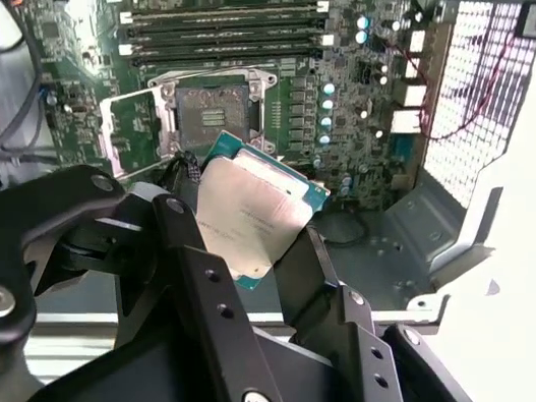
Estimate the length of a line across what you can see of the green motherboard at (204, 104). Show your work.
Actual span ≈ 28.3 cm
Opposite edges: (46, 104), (391, 104)
Span in the image = 391 - 46 = 345 px
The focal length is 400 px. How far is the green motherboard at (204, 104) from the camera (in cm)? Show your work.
Depth = focal length · actual span / span in the image = 400 · 28.3 / 345 = 32.8 cm
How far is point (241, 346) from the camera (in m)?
0.075
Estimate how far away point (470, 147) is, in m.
0.242
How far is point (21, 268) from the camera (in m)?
0.073
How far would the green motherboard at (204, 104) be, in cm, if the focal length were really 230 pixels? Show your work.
Depth = focal length · actual span / span in the image = 230 · 28.3 / 345 = 18.9 cm
